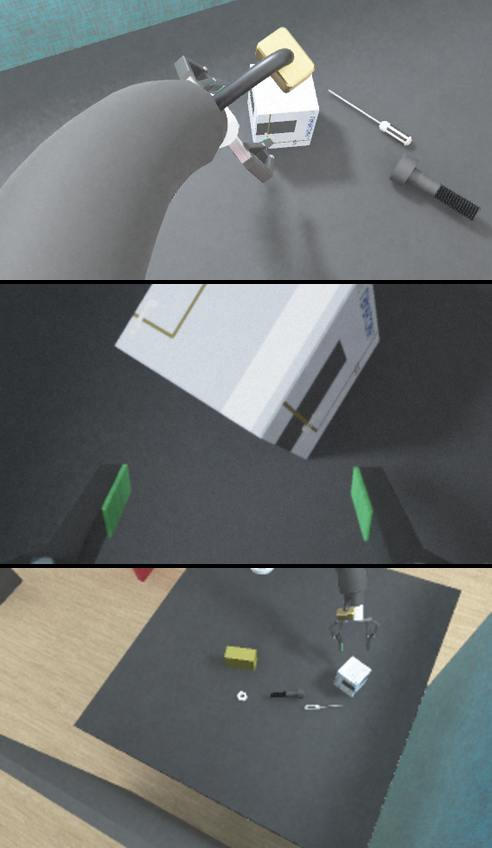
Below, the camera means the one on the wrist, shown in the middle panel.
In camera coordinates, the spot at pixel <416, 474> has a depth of 22.2 cm.
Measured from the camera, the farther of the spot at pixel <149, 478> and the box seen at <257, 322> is the spot at pixel <149, 478>.
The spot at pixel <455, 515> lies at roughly 21.4 cm from the camera.
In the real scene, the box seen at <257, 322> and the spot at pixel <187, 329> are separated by 2.7 cm, point to point.
